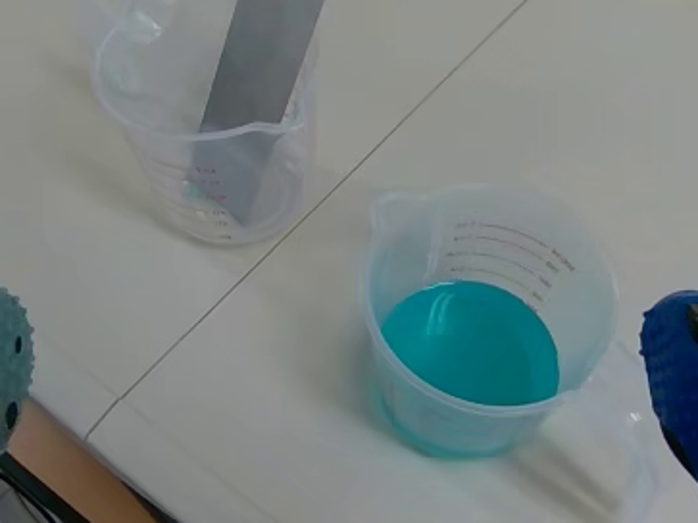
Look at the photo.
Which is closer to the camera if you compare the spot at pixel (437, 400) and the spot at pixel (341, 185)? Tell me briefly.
The spot at pixel (437, 400), I think.

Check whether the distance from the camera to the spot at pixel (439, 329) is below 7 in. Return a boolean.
False

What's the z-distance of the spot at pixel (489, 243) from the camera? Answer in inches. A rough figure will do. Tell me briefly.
Roughly 12 in.

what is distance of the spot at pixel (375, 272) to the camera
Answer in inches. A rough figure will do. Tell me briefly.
It's about 12 in away.

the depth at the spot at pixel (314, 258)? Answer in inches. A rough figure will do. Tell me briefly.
About 15 in from the camera.

